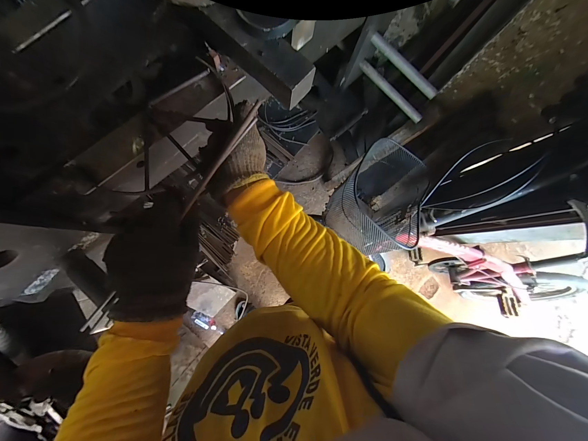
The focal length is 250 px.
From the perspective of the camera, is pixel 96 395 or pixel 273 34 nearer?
pixel 96 395

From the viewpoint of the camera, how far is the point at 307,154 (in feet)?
4.361

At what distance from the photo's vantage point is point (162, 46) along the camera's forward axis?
1.722 ft

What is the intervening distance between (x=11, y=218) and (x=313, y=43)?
68.9 cm

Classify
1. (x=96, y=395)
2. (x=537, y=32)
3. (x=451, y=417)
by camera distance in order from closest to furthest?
(x=451, y=417), (x=96, y=395), (x=537, y=32)

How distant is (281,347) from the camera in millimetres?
297

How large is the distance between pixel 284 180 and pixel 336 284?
1.111 meters

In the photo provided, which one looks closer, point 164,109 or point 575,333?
point 164,109

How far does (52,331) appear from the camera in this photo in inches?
18.70

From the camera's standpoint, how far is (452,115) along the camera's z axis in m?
0.820

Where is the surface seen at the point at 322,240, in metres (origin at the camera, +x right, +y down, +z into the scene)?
(0.034, 0.025, 0.304)

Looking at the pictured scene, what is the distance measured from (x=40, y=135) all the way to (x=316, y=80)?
846 mm

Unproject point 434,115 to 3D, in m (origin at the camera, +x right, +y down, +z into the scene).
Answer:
(0.483, -0.362, 0.855)

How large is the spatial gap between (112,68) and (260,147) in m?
0.428

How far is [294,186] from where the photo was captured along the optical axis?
1344mm

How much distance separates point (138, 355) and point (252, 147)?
25.2 centimetres

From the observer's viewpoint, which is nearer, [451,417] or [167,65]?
[451,417]

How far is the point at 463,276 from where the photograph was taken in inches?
43.22

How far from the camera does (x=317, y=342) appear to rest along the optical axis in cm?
25.6

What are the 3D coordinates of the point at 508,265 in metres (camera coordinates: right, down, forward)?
(0.834, 0.176, 0.963)

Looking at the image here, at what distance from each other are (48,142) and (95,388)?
0.486m

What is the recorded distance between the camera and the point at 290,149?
96.2 cm

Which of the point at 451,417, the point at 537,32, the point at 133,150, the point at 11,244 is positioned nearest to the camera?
the point at 451,417
